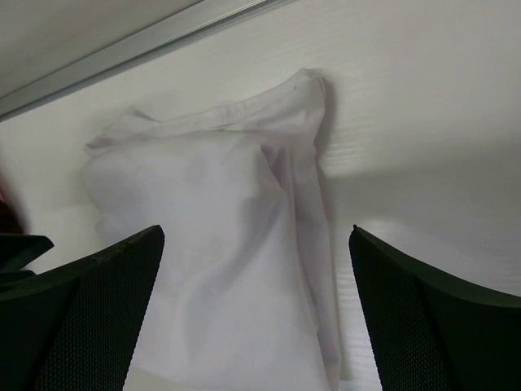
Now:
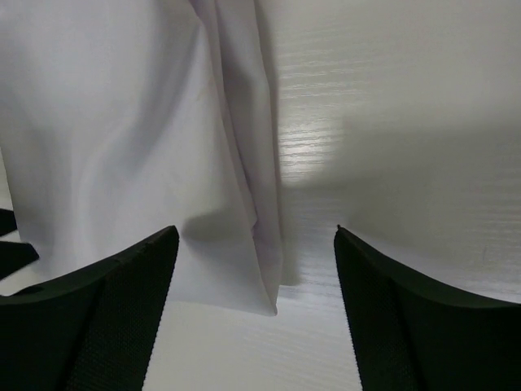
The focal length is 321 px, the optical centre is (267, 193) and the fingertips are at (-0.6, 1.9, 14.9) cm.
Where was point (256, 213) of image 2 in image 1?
[319, 321]
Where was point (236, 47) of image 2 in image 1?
[306, 204]
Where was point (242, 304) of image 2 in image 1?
out of view
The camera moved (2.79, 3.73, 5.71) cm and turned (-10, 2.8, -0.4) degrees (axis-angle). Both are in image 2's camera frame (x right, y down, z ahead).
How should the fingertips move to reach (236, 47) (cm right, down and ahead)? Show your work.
In image 1: (306, 204)
Lens distortion: small
Without the rotation = (306, 204) rotated by (10, -2.8, 0.4) degrees = (291, 148)
Shift in y = 148 − 47 = 101 px
Pixels from centre = 148 − 193 = -45 px
Depth = (focal length × move down − pixels from centre × move ahead) ÷ shift = (321 × 3.73 − (-45) × 5.71) ÷ 101 = (1197.33 − (-256.95)) ÷ 101 = 1454.28 ÷ 101 = 14.4 cm
Right of the camera = (x − centre x) × depth ÷ focal length = (236 − 267) × 14.4 ÷ 321 = -1.4 cm
Down from the camera = (y − centre y) × depth ÷ focal length = (47 − 193) × 14.4 ÷ 321 = -6.5 cm
Offset = (right, down, depth) − fingertips = (-1.4, -6.5, 14.4) − (-0.6, 1.9, 14.9) = (-0.8, -8.4, -0.5) cm
Between the fingers? no
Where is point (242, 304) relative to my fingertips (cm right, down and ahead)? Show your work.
In image 1: out of view, so can't triangulate
Depth by eye ≈ 17.3 cm
Right of the camera = (x − centre x) × depth ÷ focal length = (242 − 267) × 17.3 ÷ 321 = -1.3 cm
Down from the camera = (y − centre y) × depth ÷ focal length = (304 − 193) × 17.3 ÷ 321 = 6.0 cm
Offset = (right, down, depth) − fingertips = (-1.3, 6.0, 17.3) − (-0.6, 1.9, 14.9) = (-0.7, 4.1, 2.4) cm
Between the fingers? no
